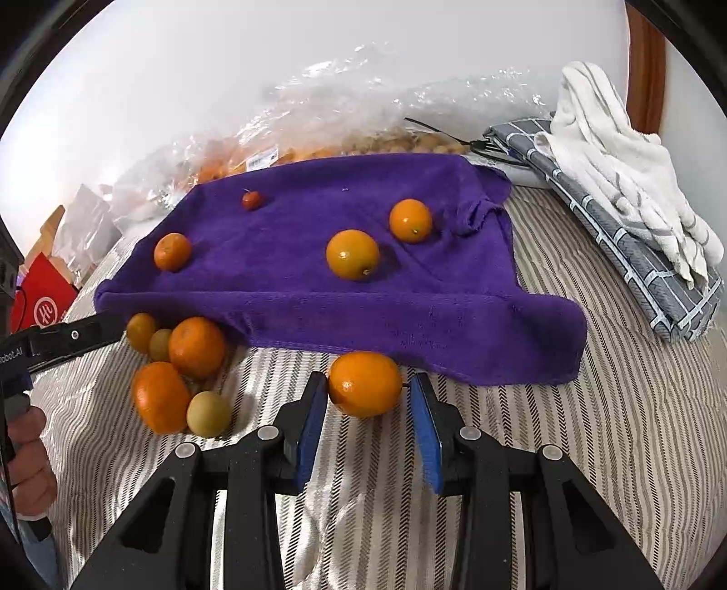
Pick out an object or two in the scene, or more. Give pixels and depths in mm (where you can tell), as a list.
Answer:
- red box (43,304)
- purple towel (317,277): 190 mm
- orange (364,384): 108 mm
- small red fruit (251,199): 270 mm

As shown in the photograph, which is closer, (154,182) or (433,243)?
(433,243)

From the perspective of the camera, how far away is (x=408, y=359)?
0.141 meters

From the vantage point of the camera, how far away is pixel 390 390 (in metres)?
0.111

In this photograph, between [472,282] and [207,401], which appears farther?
[472,282]

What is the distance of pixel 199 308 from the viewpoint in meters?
0.148

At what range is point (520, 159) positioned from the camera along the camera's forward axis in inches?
9.81

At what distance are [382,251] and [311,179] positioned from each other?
149 mm

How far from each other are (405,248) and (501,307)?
0.317 ft

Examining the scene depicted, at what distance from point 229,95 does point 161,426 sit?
0.485 metres

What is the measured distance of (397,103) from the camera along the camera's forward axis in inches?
10.30

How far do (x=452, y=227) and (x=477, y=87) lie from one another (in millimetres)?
201

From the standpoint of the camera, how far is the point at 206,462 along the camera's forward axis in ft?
0.213

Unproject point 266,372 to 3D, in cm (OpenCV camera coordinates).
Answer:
(-5.9, 3.6, 15.1)

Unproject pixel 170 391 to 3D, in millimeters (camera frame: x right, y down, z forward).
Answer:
(-104, 43, 116)

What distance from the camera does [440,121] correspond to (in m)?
0.288

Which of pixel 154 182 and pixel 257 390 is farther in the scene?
pixel 154 182

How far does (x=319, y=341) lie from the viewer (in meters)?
0.149
